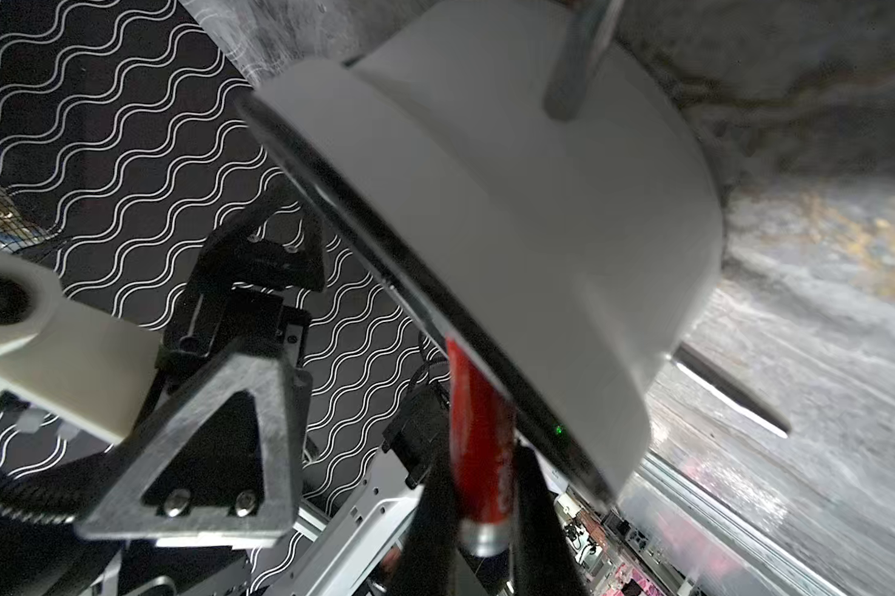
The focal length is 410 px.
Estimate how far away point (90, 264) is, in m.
0.548
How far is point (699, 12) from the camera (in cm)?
6.0
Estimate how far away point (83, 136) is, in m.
0.532
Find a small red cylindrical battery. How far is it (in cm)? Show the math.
Location: (473, 482)
Opposite edges: (449, 448), (512, 446)
Apparent size = sqrt((512 - 449)**2 + (448 - 446)**2) = 63 px
Real size ~ 1.2 cm
Distance from the camera = focal length * real size / apparent size = 410 * 1.2 / 63 = 7.8 cm
